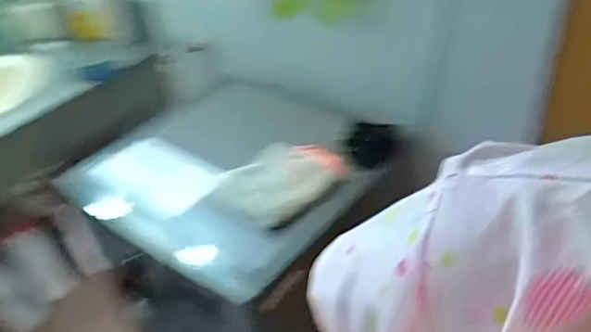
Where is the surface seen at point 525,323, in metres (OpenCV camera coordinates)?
(0.082, 0.056, 0.193)

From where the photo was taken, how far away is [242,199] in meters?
0.995

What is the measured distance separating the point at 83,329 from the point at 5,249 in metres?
0.381

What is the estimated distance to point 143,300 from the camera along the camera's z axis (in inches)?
40.98

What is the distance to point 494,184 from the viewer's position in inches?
8.77

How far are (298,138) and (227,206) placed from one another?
548 mm

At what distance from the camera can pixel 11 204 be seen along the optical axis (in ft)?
5.330

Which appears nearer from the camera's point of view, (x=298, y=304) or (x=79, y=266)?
(x=298, y=304)

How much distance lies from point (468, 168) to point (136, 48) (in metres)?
1.468

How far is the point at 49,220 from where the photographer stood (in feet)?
5.473

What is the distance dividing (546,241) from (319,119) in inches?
51.19

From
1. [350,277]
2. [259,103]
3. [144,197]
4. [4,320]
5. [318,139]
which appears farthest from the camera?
[4,320]

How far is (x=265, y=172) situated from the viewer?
1.025 m

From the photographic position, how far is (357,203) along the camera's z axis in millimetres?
1017

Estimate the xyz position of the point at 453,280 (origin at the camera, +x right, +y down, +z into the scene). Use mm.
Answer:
(64, 46, 218)

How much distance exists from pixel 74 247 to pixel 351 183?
1086 millimetres

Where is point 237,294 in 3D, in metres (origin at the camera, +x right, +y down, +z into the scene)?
(-0.095, 0.210, 0.881)

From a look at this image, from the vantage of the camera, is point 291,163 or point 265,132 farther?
point 265,132

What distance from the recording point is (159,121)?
1346 millimetres

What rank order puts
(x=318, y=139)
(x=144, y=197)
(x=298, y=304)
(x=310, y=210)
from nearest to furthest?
1. (x=298, y=304)
2. (x=310, y=210)
3. (x=144, y=197)
4. (x=318, y=139)

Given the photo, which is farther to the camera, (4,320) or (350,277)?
(4,320)

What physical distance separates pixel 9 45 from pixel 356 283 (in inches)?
63.56

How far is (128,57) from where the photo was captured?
5.237ft
